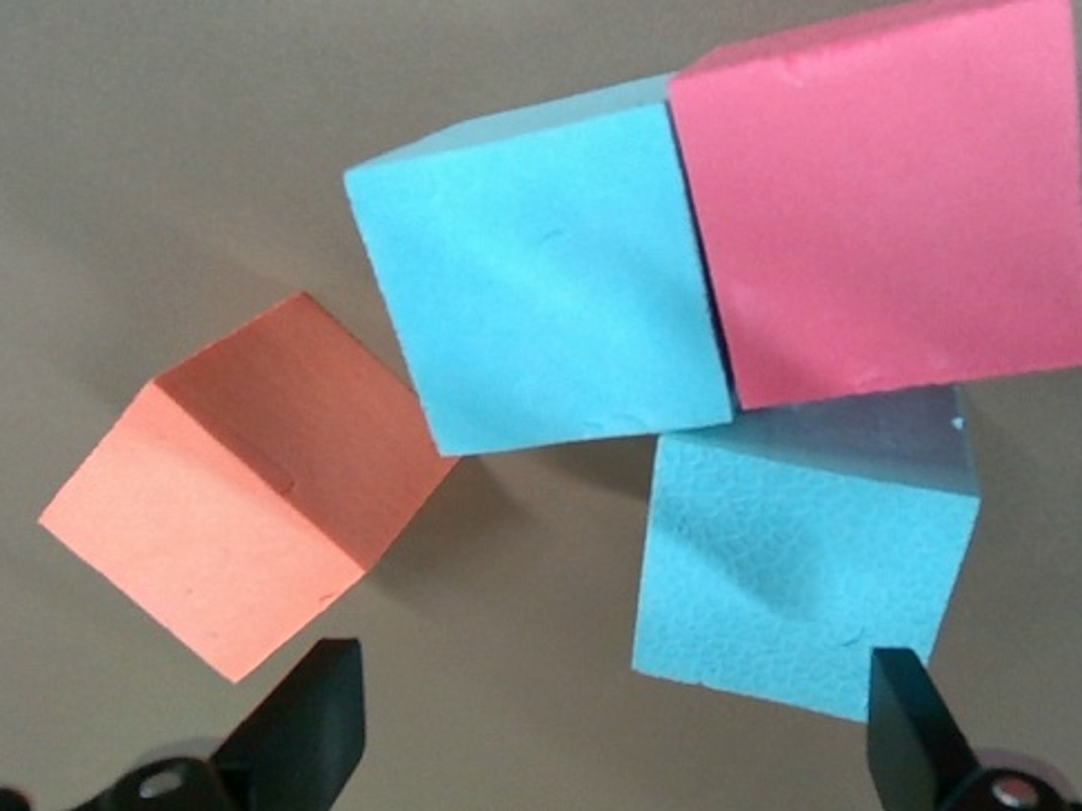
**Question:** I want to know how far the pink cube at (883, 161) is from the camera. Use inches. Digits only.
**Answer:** 5.3

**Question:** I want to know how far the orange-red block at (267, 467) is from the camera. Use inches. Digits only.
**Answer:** 7.4

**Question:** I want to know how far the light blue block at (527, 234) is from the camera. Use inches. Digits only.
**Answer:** 6.0

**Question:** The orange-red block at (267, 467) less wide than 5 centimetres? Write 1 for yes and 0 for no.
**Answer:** 0

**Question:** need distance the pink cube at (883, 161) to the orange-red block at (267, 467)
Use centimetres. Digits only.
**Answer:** 14.4

